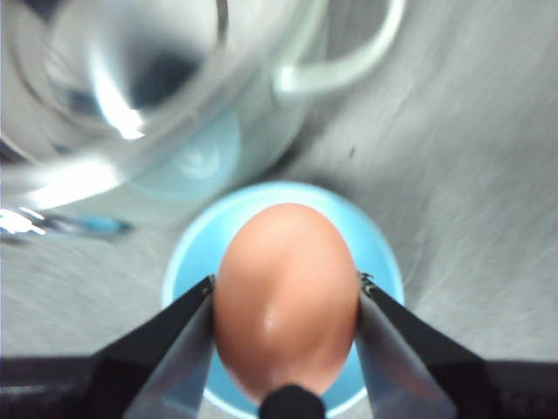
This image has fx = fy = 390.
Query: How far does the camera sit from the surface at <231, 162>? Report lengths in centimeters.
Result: 17.6 cm
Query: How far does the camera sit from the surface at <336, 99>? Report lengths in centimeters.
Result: 26.2 cm
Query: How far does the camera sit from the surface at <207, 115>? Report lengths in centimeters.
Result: 13.0 cm
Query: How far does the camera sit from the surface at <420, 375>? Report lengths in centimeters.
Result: 8.1 cm
